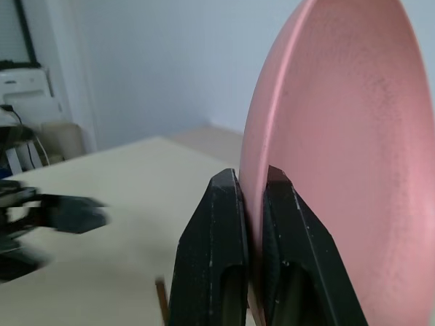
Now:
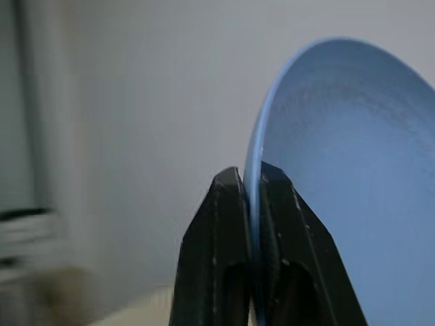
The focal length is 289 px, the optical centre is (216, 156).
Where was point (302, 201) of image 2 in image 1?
on the gripper
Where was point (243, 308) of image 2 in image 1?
on the gripper
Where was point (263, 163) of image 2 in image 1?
on the gripper
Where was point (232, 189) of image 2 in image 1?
on the gripper
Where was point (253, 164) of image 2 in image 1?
moved
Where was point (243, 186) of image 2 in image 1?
on the gripper
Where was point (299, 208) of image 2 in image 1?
on the gripper
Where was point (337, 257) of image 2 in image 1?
on the gripper
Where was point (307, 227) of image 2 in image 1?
on the gripper
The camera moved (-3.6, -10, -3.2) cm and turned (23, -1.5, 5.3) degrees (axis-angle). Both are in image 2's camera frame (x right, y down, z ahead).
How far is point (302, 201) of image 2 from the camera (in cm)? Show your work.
In image 1: it moves with the camera, so can't triangulate
Estimated depth ≈ 7.2 cm
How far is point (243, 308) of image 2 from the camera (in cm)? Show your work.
In image 1: it moves with the camera, so can't triangulate
Estimated depth ≈ 6.1 cm
